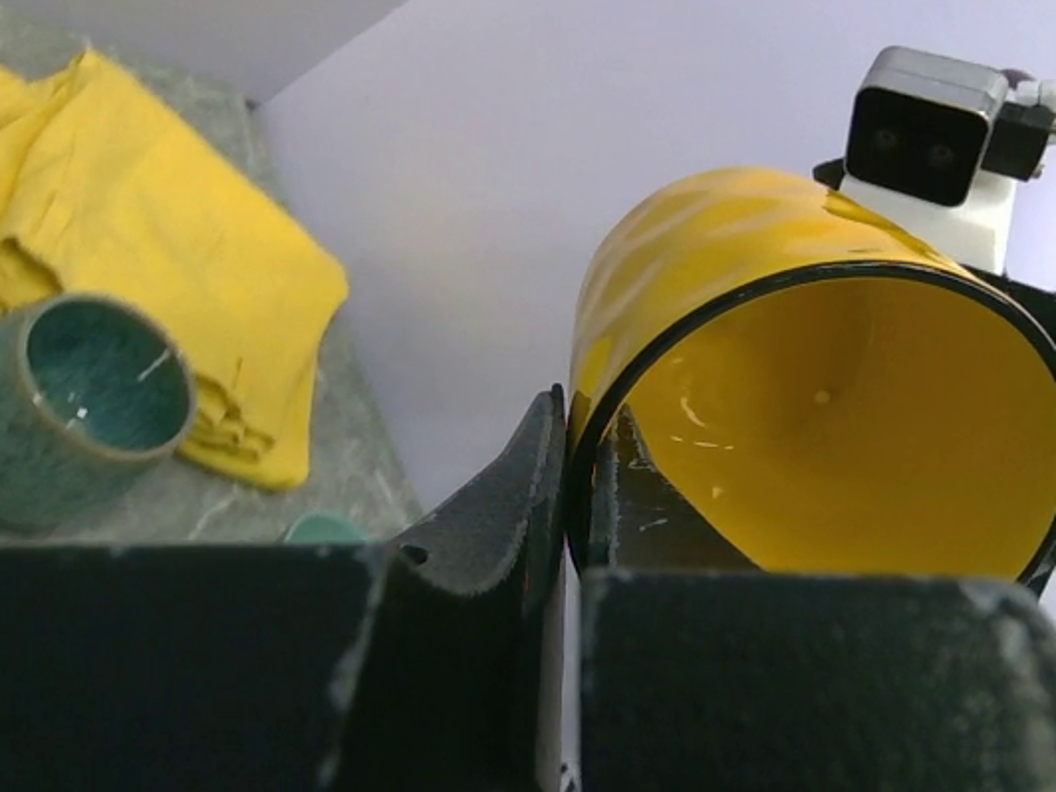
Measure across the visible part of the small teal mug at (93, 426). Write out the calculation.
Actual span ≈ 10.6 cm
Opposite edges: (93, 294), (93, 507)
Span in pixels = 507 - 294 = 213 px
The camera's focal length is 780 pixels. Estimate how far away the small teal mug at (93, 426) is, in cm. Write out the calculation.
Depth = focal length · actual span / span in pixels = 780 · 10.6 / 213 = 38.8 cm
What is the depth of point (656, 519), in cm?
8.7
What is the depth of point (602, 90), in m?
0.69
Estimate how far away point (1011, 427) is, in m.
0.15
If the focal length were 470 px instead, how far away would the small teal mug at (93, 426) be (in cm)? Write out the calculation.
Depth = focal length · actual span / span in pixels = 470 · 10.6 / 213 = 23.4 cm
